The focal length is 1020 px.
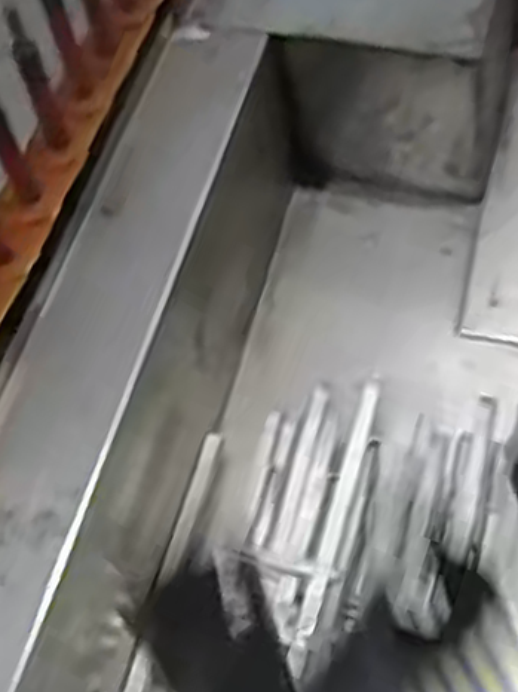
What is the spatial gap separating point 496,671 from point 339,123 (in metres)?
0.602

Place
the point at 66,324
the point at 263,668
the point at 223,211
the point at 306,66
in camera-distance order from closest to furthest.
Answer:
the point at 263,668 → the point at 66,324 → the point at 306,66 → the point at 223,211

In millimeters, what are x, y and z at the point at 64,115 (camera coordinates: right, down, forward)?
(-140, -166, 735)

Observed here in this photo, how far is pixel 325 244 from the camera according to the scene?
34.72 inches

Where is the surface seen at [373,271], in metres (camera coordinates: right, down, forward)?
(0.098, -0.064, 0.870)

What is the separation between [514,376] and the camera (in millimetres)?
827

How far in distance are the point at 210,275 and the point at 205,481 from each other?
0.637 ft

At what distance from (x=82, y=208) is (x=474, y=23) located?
1.119 ft

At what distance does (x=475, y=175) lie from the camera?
898mm

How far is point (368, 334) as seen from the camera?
0.838m

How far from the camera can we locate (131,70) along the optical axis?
0.779 meters

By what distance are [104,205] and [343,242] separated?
0.236m

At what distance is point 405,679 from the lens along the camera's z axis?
0.340m

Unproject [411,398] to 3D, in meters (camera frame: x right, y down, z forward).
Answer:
(0.121, 0.041, 0.809)

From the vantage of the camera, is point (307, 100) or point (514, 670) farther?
point (307, 100)

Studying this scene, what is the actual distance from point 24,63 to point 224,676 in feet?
1.543

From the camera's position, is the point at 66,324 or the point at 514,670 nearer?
the point at 514,670

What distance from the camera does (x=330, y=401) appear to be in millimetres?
817

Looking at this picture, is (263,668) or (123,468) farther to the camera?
(123,468)

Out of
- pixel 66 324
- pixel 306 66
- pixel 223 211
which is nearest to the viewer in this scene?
pixel 66 324

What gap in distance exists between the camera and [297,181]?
93.2 cm

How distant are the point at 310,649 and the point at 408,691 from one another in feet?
1.140

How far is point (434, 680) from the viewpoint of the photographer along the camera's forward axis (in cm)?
34.2
